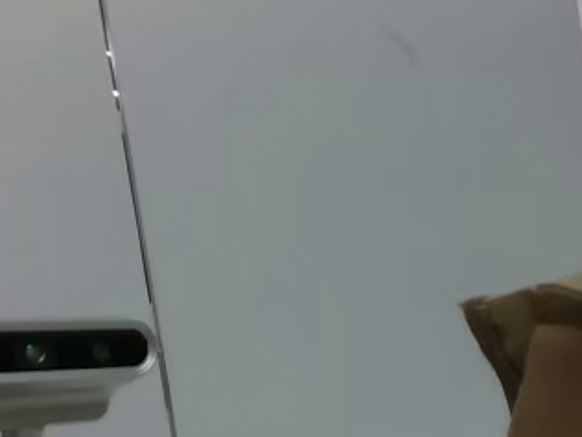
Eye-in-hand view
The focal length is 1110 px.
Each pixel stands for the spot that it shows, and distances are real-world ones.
From the spot at <216, 220> to the spot at <500, 152> it is 9.6in.
Measured point to point, the spot at <369, 70> and the spot at <301, 174> are 4.0in apart.
The spot at <369, 70> sits 35.8in from the camera.
The distance from the spot at <463, 415> to the spot at <37, 72> is 16.8in.
The z-distance from the camera to the spot at <216, 220> is 34.5in.
